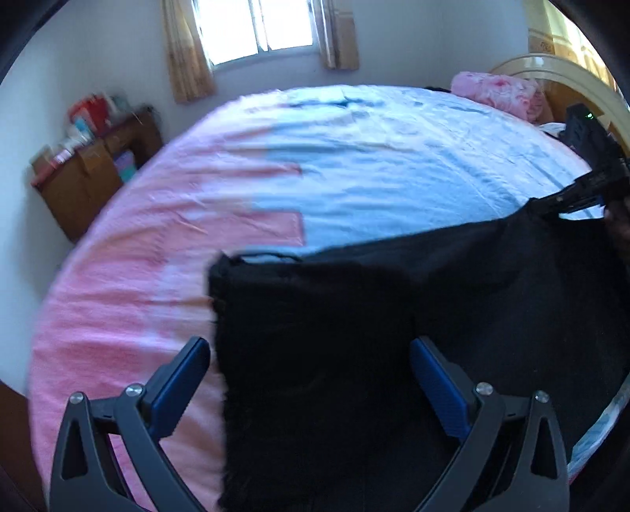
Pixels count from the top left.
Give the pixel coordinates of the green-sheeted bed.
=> I can't see the green-sheeted bed here.
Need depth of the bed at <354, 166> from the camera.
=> around 276 mm
